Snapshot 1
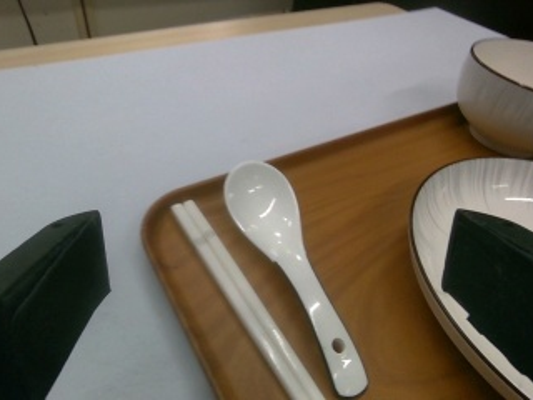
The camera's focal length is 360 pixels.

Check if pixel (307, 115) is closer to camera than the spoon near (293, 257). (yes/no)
no
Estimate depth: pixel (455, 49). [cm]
48.5 centimeters
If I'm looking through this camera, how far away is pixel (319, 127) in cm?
31.3 centimeters
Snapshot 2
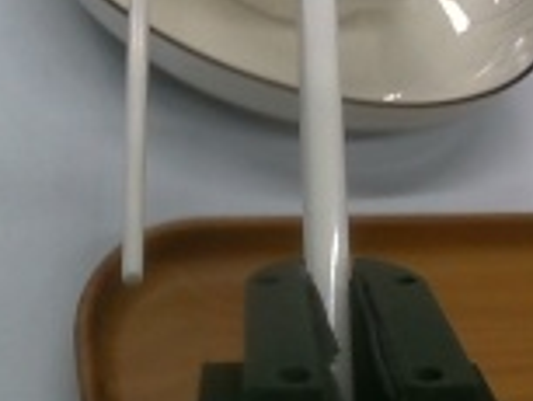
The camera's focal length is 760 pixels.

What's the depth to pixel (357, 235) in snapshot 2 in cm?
20.3 centimeters
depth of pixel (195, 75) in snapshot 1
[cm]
34.2 centimeters
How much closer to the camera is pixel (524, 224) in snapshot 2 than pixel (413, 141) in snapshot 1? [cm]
9.0 centimeters
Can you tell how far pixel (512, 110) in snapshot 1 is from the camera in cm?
26.6 centimeters
